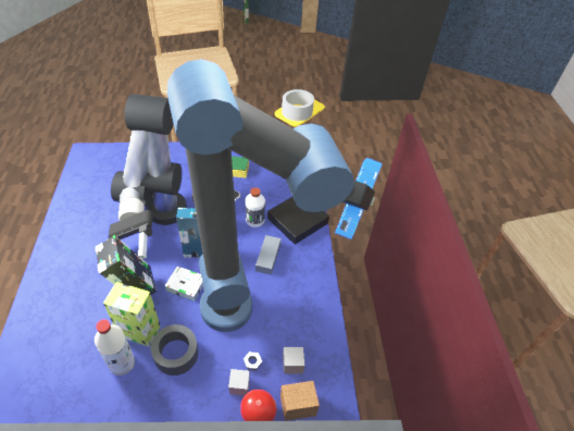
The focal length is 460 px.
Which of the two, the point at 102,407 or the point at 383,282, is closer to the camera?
the point at 102,407

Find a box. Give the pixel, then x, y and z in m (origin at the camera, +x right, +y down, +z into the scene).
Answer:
(299,401), at (0.026, 0.414, 1.044)

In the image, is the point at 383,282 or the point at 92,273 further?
the point at 383,282

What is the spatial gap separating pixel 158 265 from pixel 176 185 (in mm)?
244

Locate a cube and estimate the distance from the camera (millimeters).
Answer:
[292, 360], 1128 millimeters

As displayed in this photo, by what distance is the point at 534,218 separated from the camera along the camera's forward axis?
1980mm

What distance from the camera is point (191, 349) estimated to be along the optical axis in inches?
44.40

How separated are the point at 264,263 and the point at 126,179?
0.476 meters

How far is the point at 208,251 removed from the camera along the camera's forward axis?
1.011 m

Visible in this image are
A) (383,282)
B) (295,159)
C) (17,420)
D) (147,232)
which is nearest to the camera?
(295,159)

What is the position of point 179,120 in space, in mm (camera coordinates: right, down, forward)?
(-165, -147, 701)

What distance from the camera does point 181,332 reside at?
1.157 meters

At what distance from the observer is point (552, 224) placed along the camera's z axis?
196.1 centimetres

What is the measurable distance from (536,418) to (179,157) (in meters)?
1.702

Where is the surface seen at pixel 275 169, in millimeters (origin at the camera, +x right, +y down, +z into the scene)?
(-21, -80, 801)

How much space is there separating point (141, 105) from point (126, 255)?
392 mm

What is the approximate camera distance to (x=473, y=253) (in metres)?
2.433

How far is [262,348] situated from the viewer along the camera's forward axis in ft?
3.918

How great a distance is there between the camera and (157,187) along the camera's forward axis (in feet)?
4.391

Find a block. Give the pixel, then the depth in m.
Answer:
(267,255), 1.353 m
